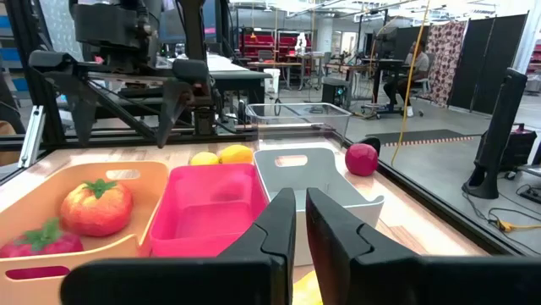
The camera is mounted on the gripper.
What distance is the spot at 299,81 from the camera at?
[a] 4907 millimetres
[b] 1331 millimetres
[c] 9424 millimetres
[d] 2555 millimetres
[a]
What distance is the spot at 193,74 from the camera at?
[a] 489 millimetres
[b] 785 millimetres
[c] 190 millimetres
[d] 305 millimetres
[d]
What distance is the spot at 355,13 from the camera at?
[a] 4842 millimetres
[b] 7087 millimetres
[a]
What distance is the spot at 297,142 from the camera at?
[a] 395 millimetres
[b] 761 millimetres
[b]
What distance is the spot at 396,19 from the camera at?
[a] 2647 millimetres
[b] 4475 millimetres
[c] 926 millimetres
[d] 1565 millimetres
[b]
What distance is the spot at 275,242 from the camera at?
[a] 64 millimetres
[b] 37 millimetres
[a]
